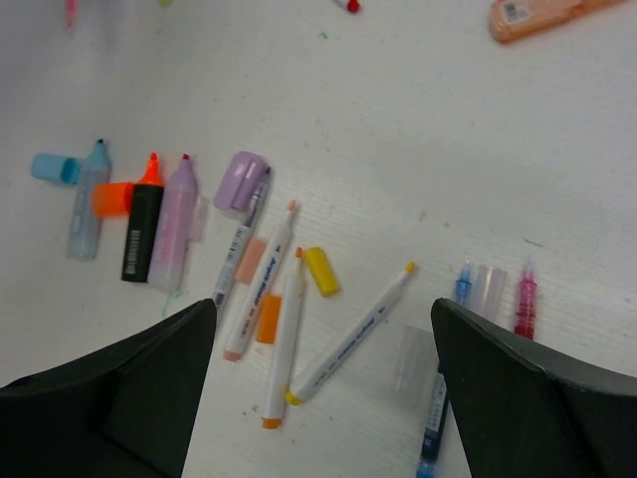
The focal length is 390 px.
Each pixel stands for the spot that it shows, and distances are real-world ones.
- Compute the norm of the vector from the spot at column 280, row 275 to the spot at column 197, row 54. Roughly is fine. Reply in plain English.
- roughly 20 cm
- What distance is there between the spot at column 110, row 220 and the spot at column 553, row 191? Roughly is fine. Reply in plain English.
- The distance is about 32 cm.
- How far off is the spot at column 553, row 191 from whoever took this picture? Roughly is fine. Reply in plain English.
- Maybe 22 cm.
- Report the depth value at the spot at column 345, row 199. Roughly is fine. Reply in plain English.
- I'd say 26 cm.
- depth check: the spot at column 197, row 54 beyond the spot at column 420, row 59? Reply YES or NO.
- YES
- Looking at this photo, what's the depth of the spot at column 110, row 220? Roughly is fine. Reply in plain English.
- Close to 31 cm.
